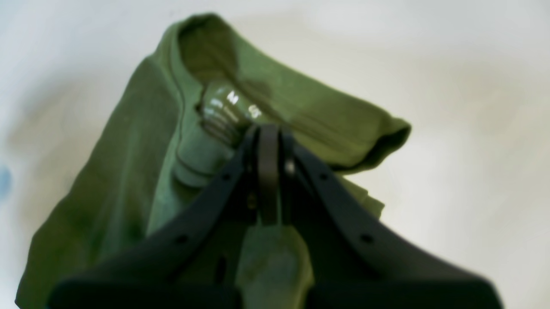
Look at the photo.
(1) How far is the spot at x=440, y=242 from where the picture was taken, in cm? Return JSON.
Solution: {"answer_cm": 16.9}
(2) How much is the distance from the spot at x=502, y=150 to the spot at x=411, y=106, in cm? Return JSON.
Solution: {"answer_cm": 7.3}
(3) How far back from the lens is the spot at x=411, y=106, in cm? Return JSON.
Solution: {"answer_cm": 18.9}
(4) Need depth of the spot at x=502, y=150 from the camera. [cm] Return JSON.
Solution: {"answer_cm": 17.5}
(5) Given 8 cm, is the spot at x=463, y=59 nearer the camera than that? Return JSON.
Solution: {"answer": false}
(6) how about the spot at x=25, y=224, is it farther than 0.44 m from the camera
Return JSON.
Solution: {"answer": false}
